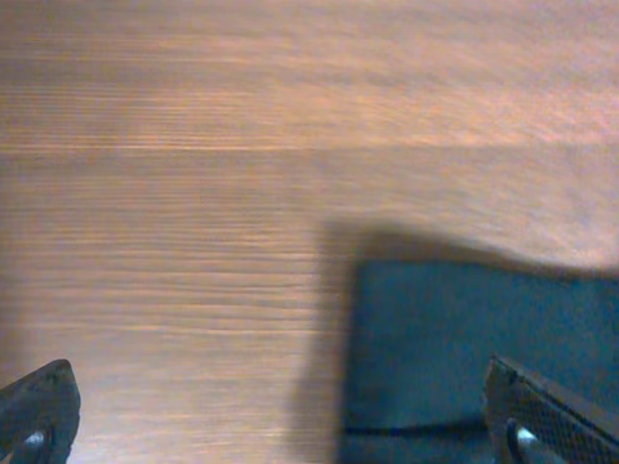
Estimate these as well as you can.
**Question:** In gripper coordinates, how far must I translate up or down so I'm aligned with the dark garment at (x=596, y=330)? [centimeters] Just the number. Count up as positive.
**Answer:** -8.0

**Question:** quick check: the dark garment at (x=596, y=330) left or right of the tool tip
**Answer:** right

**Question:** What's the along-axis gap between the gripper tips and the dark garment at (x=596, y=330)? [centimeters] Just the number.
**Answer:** 11.6

